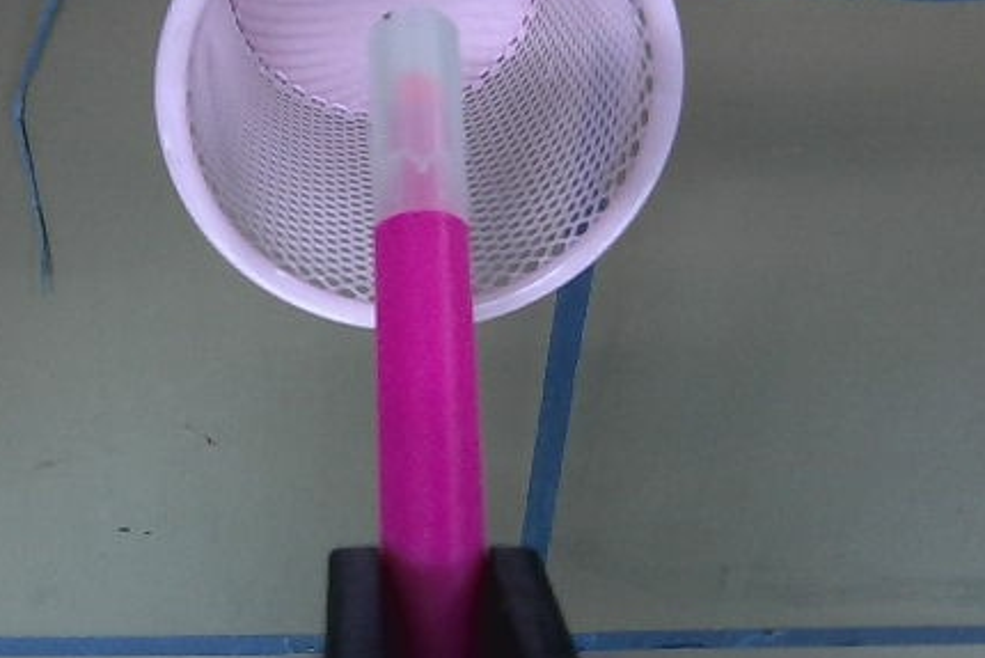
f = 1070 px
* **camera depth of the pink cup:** 211 mm
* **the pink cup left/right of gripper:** right
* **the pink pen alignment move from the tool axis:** left by 1 mm and up by 40 mm
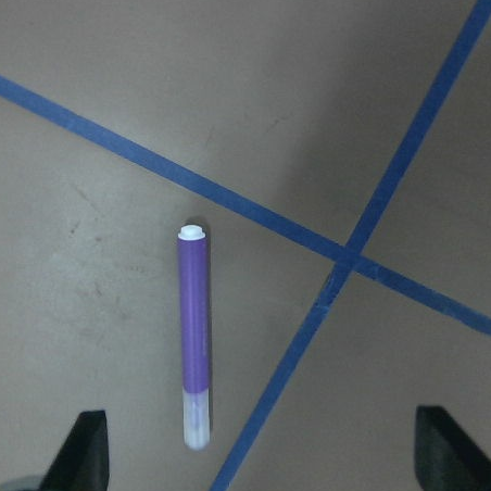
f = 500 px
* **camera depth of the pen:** 289 mm
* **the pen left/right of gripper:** left
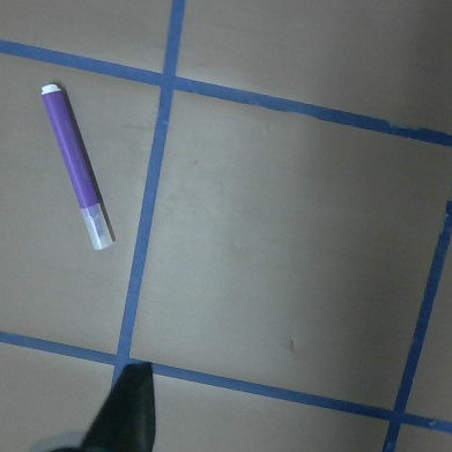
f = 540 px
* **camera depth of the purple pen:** 423 mm
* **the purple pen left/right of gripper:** left
